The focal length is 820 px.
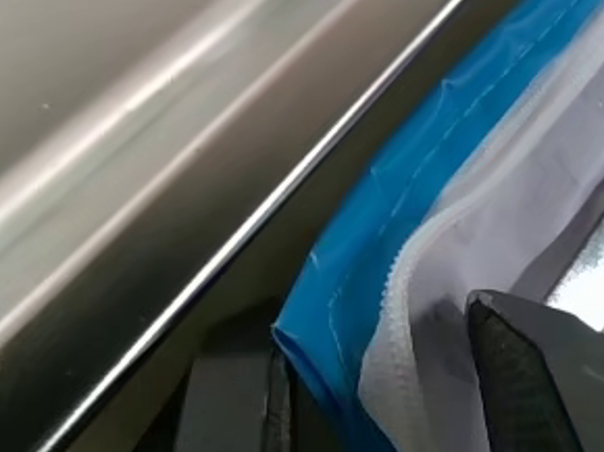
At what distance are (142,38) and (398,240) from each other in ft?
0.144

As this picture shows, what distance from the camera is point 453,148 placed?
9.7 cm

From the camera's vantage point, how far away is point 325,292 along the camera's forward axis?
83 mm

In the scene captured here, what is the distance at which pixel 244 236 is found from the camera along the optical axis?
99mm

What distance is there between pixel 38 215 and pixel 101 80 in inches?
0.78

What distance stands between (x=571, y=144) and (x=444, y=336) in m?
0.040

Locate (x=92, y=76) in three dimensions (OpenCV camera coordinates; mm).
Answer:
(-26, -19, 102)

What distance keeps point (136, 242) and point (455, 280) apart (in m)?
0.038

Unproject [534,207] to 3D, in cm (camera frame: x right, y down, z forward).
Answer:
(3.2, -0.3, 11.1)

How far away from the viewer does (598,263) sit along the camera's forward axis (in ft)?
0.373

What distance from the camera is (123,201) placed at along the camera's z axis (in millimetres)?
97

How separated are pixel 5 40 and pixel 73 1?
0.011 m

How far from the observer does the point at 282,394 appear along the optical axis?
0.249ft

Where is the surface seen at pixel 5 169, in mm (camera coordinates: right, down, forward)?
(-34, -6, 94)

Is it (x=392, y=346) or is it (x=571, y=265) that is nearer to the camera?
(x=392, y=346)

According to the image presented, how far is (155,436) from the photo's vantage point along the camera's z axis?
2.81 inches

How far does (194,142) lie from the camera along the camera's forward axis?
0.342ft

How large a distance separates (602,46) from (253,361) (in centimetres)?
7.1

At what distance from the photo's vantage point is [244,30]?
0.114 m
